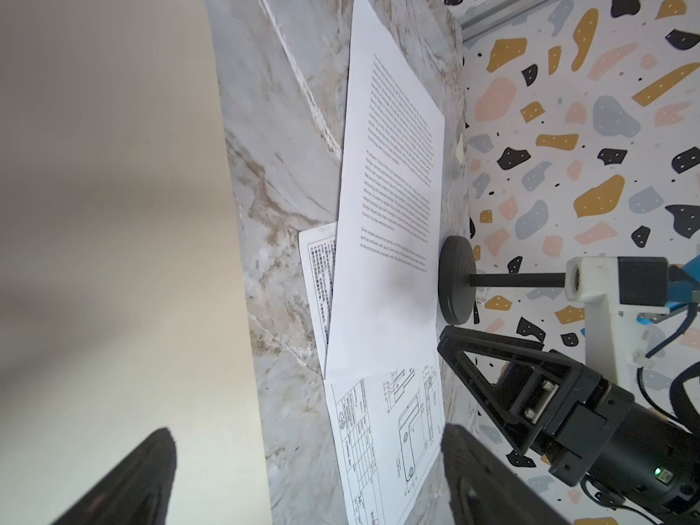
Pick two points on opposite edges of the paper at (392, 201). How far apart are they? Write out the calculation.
Real span ~ 29.2 cm
Edge pixels: (379, 372), (404, 58)
Span in pixels = sqrt((404 - 379)**2 + (372 - 58)**2) = 315 px
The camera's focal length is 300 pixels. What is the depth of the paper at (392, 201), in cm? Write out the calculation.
Distance from the camera = focal length * real span / span in pixels = 300 * 29.2 / 315 = 27.8 cm
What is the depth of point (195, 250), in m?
0.15
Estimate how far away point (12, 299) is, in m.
0.10
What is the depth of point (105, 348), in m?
0.12
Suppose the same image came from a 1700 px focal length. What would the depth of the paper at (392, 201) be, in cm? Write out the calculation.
Distance from the camera = focal length * real span / span in pixels = 1700 * 29.2 / 315 = 157.6 cm
